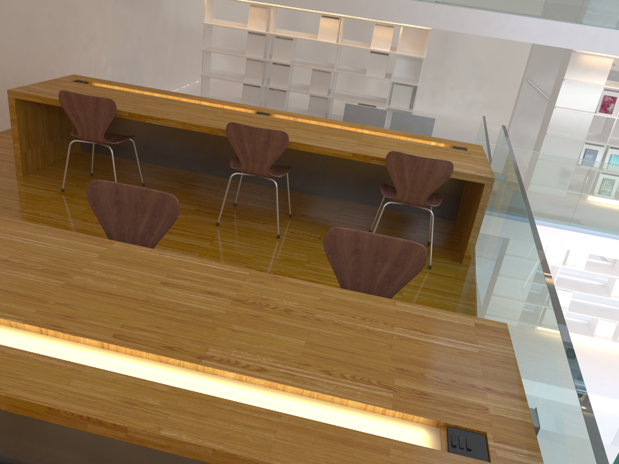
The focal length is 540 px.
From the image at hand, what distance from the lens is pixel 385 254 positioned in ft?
6.63

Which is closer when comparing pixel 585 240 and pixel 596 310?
pixel 585 240

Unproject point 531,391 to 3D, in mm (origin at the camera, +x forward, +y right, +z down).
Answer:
(1541, 639, 460)

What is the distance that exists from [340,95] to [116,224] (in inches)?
211

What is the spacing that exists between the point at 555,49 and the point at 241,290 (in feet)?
27.0

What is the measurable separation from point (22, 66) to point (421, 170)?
4.71 metres

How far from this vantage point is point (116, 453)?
1215 mm

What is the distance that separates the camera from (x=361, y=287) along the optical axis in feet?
6.79

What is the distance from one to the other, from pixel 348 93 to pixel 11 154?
437cm

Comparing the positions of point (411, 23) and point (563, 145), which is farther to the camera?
point (563, 145)

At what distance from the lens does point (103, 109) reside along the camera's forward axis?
11.0 ft

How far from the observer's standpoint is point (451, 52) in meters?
10.3

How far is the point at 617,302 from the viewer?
9671 millimetres

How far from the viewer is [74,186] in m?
3.75

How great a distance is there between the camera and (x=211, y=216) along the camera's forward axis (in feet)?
11.8

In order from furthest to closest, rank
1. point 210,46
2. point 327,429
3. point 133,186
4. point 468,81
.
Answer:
point 468,81 > point 210,46 > point 133,186 > point 327,429

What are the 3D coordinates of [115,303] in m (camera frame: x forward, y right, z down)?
(1.55, -0.56, 0.21)

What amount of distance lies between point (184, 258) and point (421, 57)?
5.48m

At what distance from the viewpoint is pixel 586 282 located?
7642mm

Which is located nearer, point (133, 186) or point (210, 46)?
point (133, 186)

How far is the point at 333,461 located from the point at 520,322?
1008 mm

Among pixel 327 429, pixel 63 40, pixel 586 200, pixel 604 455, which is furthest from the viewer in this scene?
pixel 63 40

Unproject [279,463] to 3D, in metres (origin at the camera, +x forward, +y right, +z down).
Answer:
(1.12, -0.06, 0.48)
